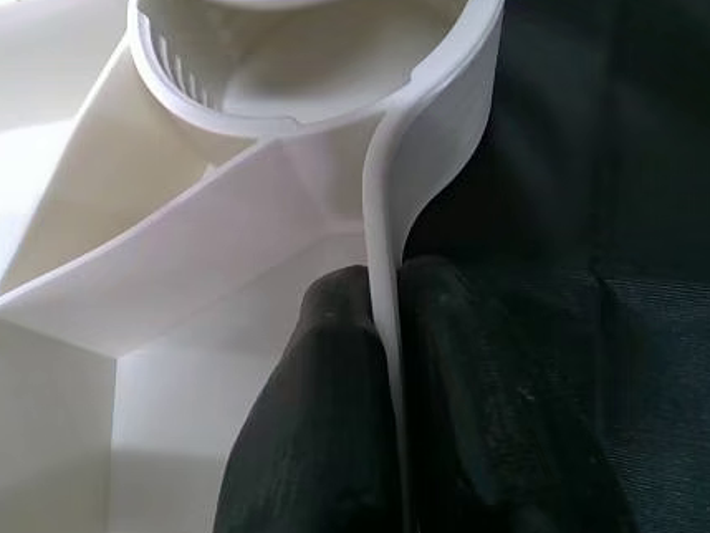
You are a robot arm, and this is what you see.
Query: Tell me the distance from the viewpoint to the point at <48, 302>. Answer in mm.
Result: 111 mm
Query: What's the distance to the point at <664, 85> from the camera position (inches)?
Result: 5.0 in
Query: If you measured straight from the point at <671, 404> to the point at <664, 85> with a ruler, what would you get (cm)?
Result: 6.0 cm
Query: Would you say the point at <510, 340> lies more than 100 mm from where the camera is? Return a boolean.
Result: false
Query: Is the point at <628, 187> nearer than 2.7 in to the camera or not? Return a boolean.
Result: false
